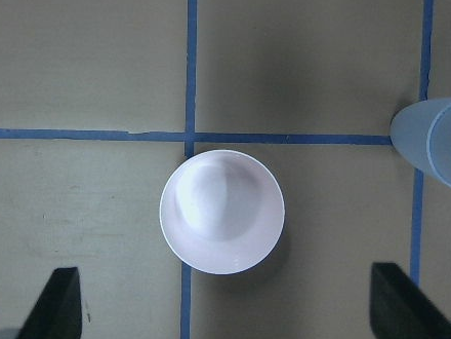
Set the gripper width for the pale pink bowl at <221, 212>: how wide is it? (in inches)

approx. 4.7 in

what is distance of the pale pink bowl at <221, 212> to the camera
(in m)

approx. 0.485 m

